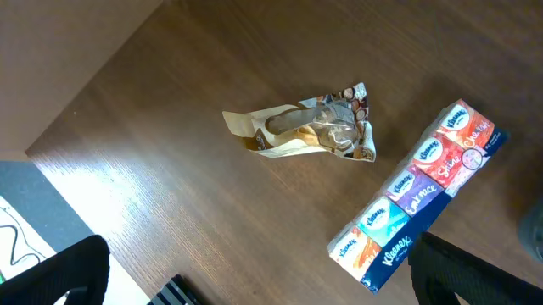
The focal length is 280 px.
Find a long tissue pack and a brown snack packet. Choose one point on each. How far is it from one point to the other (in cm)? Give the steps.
Long tissue pack: pixel (462, 139), depth ≈ 34.6 cm
Brown snack packet: pixel (323, 124), depth ≈ 37.9 cm
Gap in the image plane ≈ 17.3 cm
Depth gap = 37.9 − 34.6 = 3.3 cm
Total distance = √(gap in the image plane² + depth gap²) = √(17.3² + 3.3²) = 17.6 cm
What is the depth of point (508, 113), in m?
0.399
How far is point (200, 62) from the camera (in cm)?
46.9
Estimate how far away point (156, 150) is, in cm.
46.1
